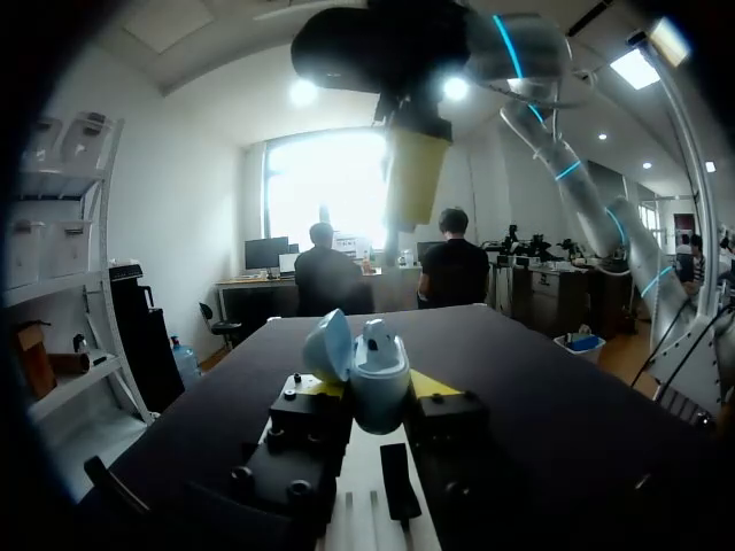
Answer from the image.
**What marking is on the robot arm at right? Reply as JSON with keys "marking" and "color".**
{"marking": "bands", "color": "bright blue"}

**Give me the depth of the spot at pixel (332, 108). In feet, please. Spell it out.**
seven feet

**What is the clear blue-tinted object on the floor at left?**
A large water bottle

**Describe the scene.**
A gripper holds a small, open, pale blue case above a dark-covered table in a bright office or lab. Two people in dark tops sit at desks facing a bright window, with white shelves on the left. A robot arm with glowing blue bands stands on the right, and another arm section hangs overhead.

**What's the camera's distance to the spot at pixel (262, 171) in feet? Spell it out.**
eight feet

